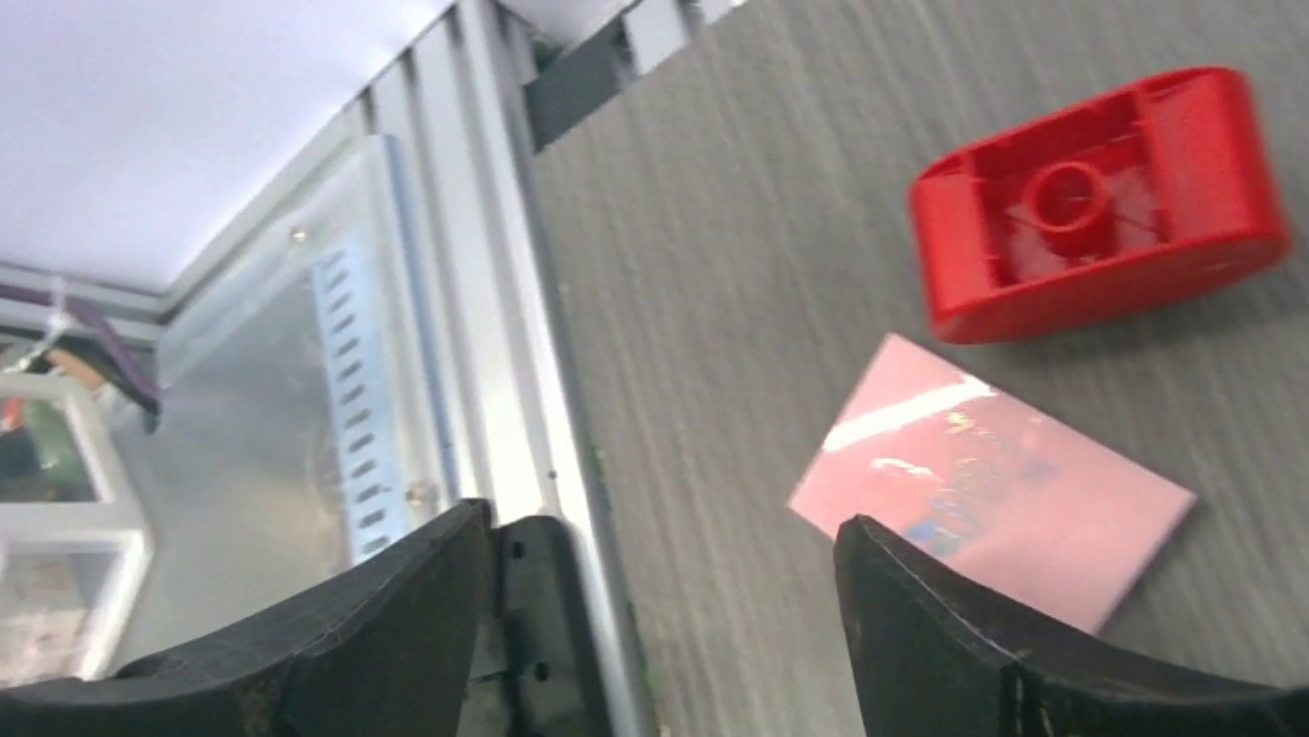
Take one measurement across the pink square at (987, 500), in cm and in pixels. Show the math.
Real size ≈ 7.2 cm
Edge pixels: (838, 421), (1134, 579)
Apparent size = √((1134 - 838)² + (579 - 421)²) = 336 px
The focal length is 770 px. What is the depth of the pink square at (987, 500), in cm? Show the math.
Depth = focal length × real size / apparent size = 770 × 7.2 / 336 = 16.5 cm
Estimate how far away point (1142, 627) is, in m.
0.163
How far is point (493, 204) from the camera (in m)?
0.296
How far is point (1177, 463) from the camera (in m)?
0.161
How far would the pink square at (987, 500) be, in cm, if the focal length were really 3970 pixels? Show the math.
Depth = focal length × real size / apparent size = 3970 × 7.2 / 336 = 85.1 cm
